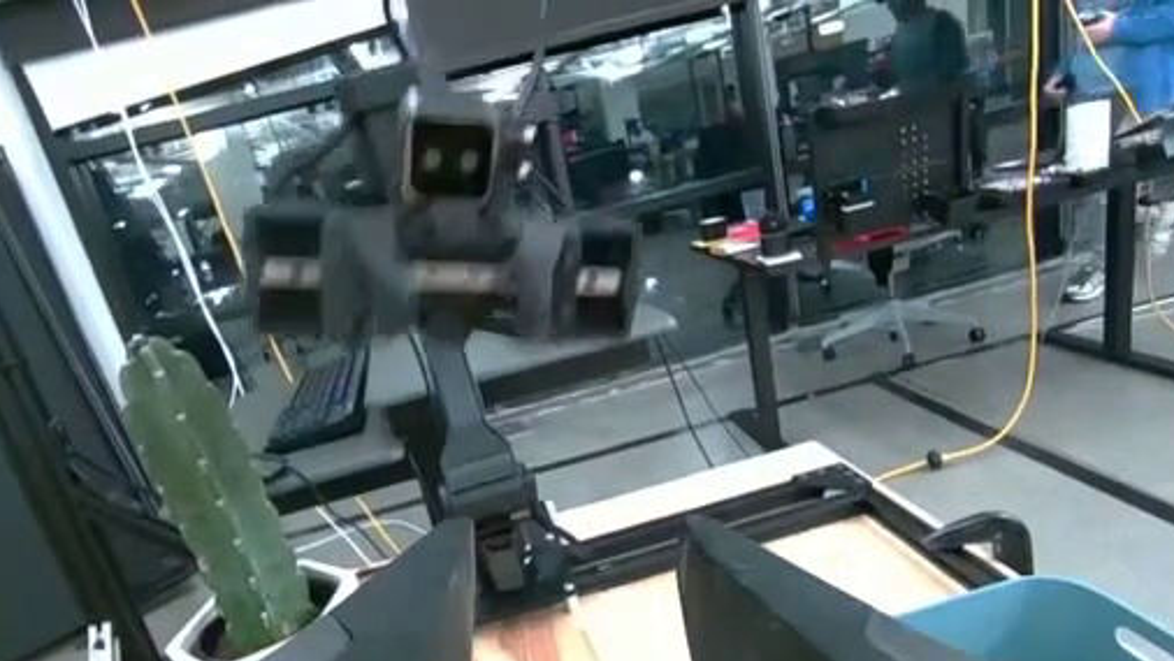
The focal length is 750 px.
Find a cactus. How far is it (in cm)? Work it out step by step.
Position in the image: (179, 420)
Endpoints: (165, 510), (253, 468)
Size in pixels = sqrt((253 - 165)^2 + (510 - 468)^2) = 98 px
True size ≈ 6.5 cm
Distance from the camera = focal length * true size / size in pixels = 750 * 6.5 / 98 = 49.7 cm
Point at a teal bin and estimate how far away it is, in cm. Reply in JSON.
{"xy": [1045, 627], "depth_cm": 48.8}
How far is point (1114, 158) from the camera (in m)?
2.431
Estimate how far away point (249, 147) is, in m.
3.459
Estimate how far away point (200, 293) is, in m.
3.538
